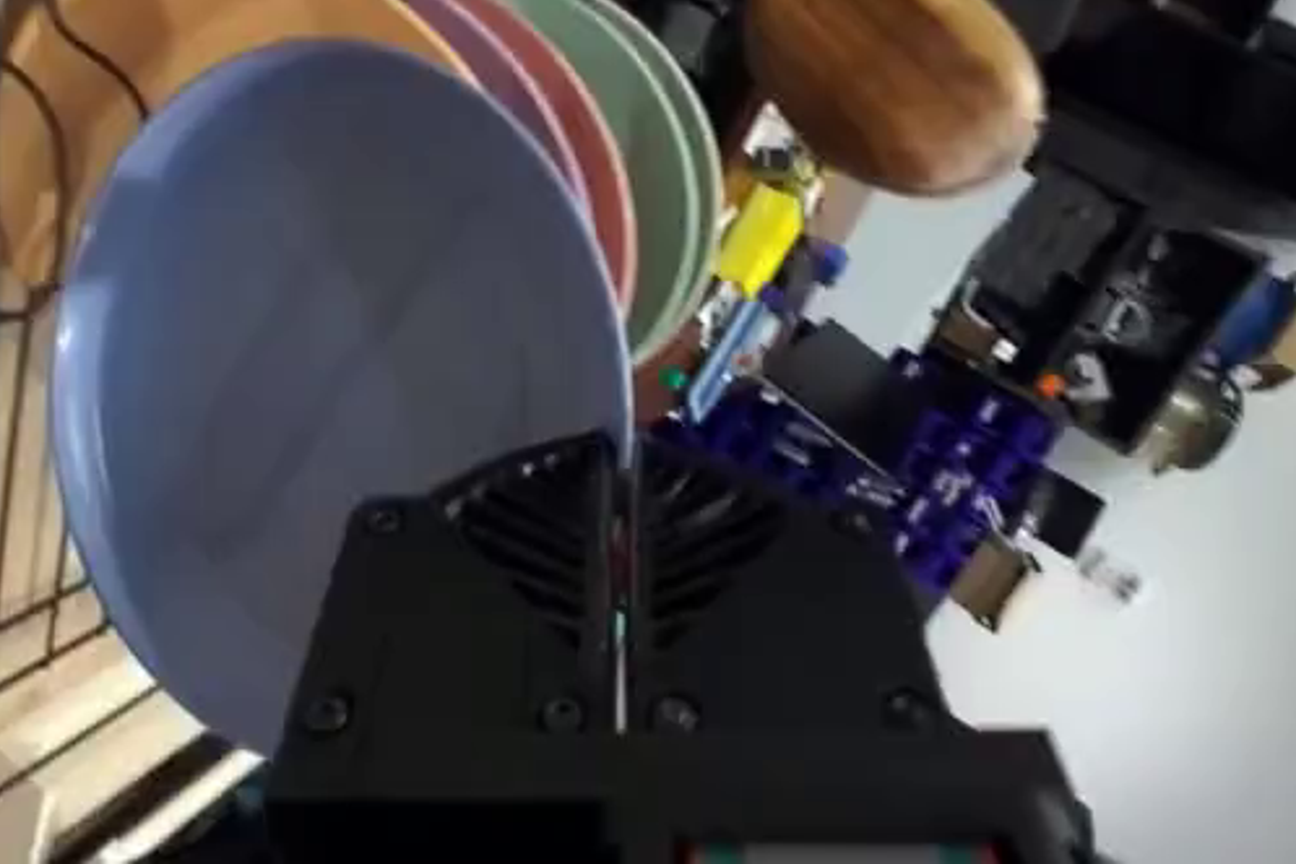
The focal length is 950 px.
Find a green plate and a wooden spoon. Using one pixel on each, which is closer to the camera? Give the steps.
Green plate: at (633, 100), depth ≈ 32.9 cm
Wooden spoon: at (893, 66), depth ≈ 22.2 cm
Compare the depths: 22.2 < 32.9
Answer: wooden spoon
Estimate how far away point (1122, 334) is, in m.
4.08
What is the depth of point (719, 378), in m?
2.25
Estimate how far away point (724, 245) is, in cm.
166.2
